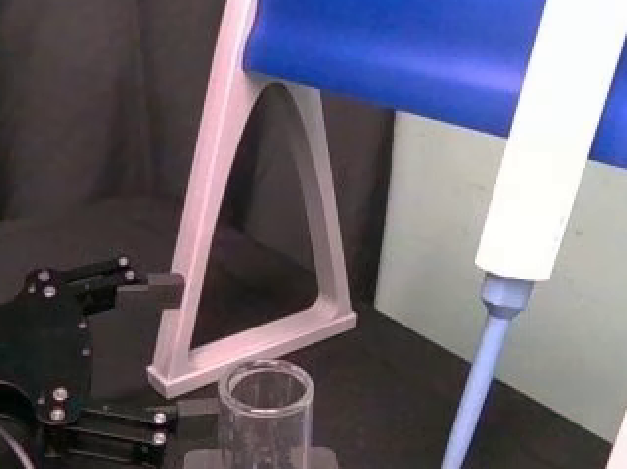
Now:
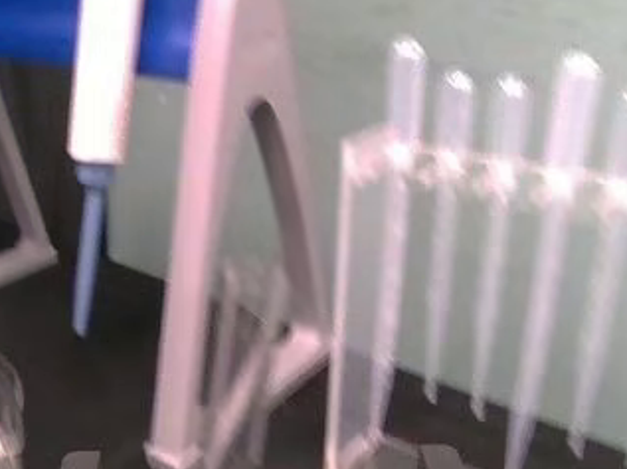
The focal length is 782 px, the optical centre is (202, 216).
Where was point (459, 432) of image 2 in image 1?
out of view
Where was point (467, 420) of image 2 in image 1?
out of view
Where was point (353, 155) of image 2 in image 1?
out of view
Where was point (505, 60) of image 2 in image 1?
out of view
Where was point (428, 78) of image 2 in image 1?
out of view
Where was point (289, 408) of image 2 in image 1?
out of view
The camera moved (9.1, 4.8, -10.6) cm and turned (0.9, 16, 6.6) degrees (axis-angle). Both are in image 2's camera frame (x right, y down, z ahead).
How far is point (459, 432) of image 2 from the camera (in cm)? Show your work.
Same point in image 1: out of view, so can't triangulate
Depth by eye ~ 45.2 cm
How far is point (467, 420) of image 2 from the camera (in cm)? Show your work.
Same point in image 1: out of view, so can't triangulate
Depth by eye ~ 46.2 cm
